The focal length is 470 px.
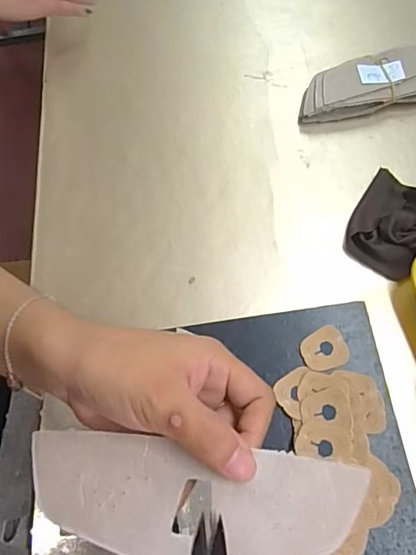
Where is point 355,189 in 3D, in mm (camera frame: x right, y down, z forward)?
(159, -95, 484)

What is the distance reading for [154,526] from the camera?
9.46 inches

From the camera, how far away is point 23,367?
0.29 metres

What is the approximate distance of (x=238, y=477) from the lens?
24.1 centimetres

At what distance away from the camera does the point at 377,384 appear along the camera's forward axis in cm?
39.8

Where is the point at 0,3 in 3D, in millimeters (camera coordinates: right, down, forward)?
(-205, -272, 443)

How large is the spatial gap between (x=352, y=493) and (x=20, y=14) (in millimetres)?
503

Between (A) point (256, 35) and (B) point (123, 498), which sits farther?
(A) point (256, 35)

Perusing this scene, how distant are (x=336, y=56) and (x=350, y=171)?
154 mm

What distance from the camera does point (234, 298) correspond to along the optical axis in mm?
450

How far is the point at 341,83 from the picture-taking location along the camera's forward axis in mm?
487

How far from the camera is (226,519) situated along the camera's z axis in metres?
0.24

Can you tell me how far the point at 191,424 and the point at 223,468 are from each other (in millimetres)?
25

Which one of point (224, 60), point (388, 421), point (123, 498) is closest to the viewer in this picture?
point (123, 498)

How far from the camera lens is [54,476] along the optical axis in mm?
260

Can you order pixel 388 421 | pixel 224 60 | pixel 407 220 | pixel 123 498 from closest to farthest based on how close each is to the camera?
pixel 123 498 < pixel 388 421 < pixel 407 220 < pixel 224 60

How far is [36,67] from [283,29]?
105.7cm

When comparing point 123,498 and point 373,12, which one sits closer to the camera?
point 123,498

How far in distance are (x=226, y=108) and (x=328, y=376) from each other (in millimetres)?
308

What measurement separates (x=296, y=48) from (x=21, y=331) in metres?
0.46

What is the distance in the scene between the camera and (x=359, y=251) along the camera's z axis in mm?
457

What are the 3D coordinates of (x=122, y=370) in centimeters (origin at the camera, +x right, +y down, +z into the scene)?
(-4.2, 4.5, 25.0)

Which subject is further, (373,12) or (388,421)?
(373,12)
